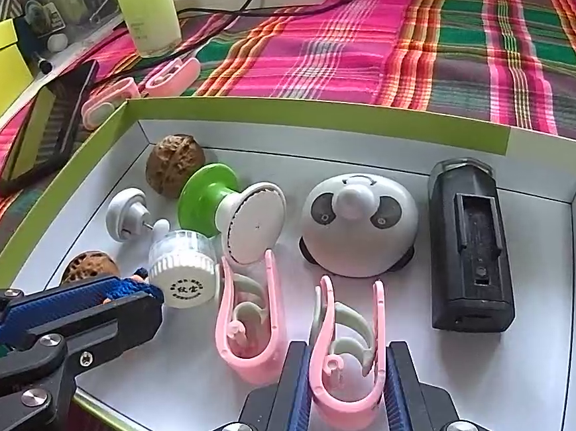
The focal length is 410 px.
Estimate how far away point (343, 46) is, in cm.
26.7
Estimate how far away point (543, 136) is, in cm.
14.1
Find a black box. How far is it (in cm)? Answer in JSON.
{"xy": [469, 252], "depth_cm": 12.9}
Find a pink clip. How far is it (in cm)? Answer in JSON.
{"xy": [346, 392], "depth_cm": 11.3}
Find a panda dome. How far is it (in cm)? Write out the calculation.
Position in the image: (360, 225)
Edges: (301, 226), (418, 226)
Apparent span = 418 − 301 = 117 px
Actual span ≈ 4.4 cm
Depth = focal length × actual span ÷ apparent span = 410 × 4.4 ÷ 117 = 15.4 cm
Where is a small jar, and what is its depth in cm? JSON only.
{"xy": [184, 265], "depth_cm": 13.5}
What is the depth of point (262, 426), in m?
0.08
